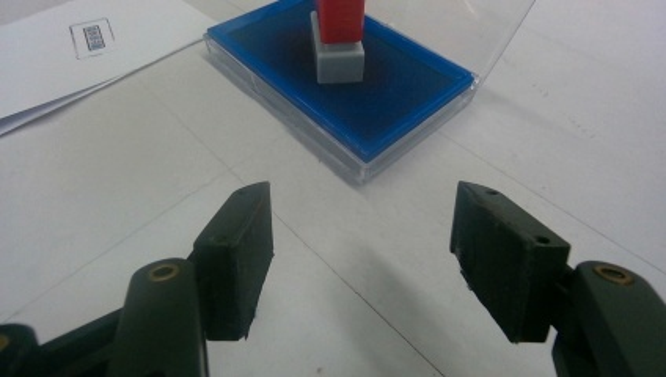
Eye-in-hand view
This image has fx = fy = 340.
- Work out how far point (547, 184) is from the camera's viewpoint. Answer in cm. A rough figure will do.
- 16 cm.
- Which is nearer to the camera, would you say: point (396, 352) or point (22, 153)?
- Point (396, 352).
- Point (32, 220) or point (230, 93): which one is farther away from the camera?
- Point (230, 93).
- How far apart are point (547, 184) and point (32, 220) in real space, point to point in cm? A rough figure will do.
- 23 cm.
